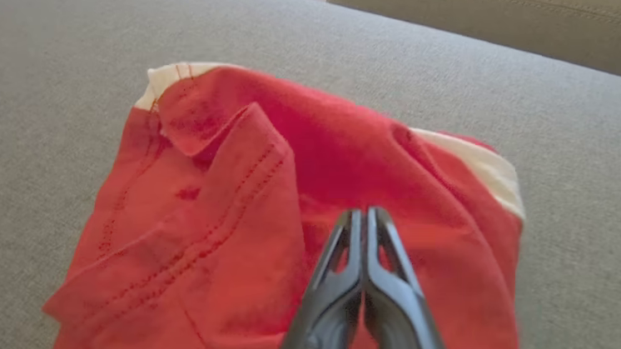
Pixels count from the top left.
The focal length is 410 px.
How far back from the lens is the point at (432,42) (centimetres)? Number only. 29.3
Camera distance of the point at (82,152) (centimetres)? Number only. 24.2
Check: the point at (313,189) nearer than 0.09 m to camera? no
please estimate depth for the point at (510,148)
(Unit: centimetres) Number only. 21.0
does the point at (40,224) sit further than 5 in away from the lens yes
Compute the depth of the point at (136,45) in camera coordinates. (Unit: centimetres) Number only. 31.6
